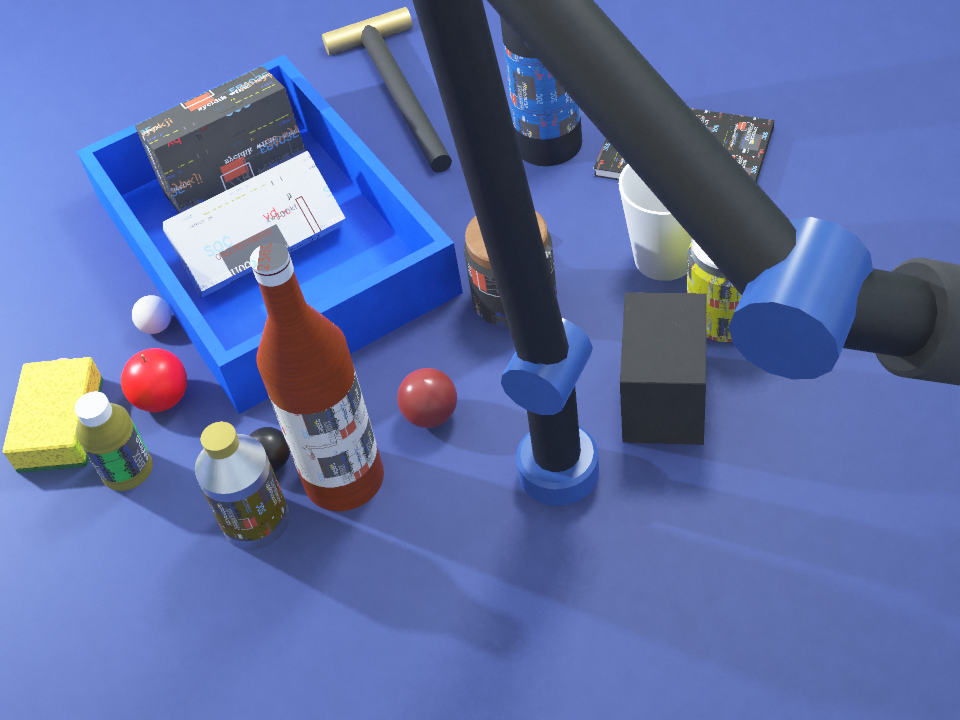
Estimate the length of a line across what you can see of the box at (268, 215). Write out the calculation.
Real size: about 17.4 cm
Edges: (180, 261), (327, 186)
Apparent size = sqrt((327 - 180)^2 + (261 - 186)^2) = 165 px
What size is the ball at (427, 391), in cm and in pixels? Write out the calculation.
Real size: about 5.5 cm
Edges: (427, 368), (427, 427)
Apparent size = 427 - 368 = 59 px
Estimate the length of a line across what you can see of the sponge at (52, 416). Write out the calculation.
Real size: about 11.5 cm
Edges: (42, 470), (63, 360)
Apparent size = sqrt((63 - 42)^2 + (470 - 360)^2) = 112 px
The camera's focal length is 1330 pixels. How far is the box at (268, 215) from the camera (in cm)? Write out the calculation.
Distance = focal length * real size / apparent size = 1330 * 17.4 / 165 = 140.3 cm
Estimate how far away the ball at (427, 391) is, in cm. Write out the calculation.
Distance = focal length * real size / apparent size = 1330 * 5.5 / 59 = 124.0 cm
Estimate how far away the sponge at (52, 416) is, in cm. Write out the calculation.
Distance = focal length * real size / apparent size = 1330 * 11.5 / 112 = 136.6 cm
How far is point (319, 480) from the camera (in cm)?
118.1
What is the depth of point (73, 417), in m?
1.275
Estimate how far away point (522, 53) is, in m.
1.360
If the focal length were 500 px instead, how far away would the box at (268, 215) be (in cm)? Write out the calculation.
Distance = focal length * real size / apparent size = 500 * 17.4 / 165 = 52.7 cm
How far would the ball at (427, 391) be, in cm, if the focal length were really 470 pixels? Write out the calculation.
Distance = focal length * real size / apparent size = 470 * 5.5 / 59 = 43.8 cm
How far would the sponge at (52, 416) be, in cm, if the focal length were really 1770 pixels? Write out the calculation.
Distance = focal length * real size / apparent size = 1770 * 11.5 / 112 = 181.7 cm
